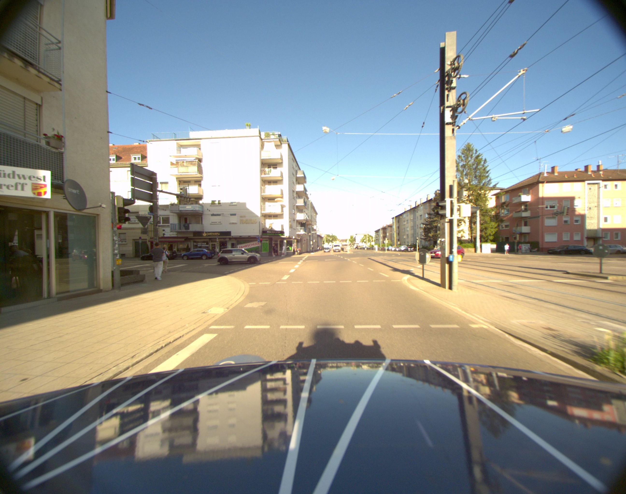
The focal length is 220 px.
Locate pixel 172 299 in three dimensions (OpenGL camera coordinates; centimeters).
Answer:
(-464, -163, -718)

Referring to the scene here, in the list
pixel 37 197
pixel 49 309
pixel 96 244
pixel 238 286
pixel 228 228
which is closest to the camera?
pixel 37 197

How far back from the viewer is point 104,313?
18.3ft

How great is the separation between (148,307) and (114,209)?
11.8 ft

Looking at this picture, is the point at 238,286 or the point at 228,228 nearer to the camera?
the point at 238,286

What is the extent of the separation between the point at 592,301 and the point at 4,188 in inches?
573

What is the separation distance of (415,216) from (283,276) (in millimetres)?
76687

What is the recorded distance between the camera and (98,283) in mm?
7356

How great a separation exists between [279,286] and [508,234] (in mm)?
53020

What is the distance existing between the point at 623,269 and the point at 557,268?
3.20 metres

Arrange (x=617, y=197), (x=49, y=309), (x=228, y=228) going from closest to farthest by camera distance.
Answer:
(x=49, y=309)
(x=228, y=228)
(x=617, y=197)

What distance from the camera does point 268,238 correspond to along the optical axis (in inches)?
1385

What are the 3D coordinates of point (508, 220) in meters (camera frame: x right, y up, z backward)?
(38.51, 5.78, -43.69)

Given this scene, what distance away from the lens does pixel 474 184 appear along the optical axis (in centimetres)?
3920

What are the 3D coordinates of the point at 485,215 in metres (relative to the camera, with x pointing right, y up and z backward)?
(30.53, 6.14, -39.20)

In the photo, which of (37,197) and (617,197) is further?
(617,197)

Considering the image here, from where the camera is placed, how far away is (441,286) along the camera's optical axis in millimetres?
7207

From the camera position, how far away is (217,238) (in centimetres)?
3455

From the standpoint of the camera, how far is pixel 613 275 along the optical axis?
35.2ft

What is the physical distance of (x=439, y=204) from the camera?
7310 mm

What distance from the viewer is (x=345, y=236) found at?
54.2m

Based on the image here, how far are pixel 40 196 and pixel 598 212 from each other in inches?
2454
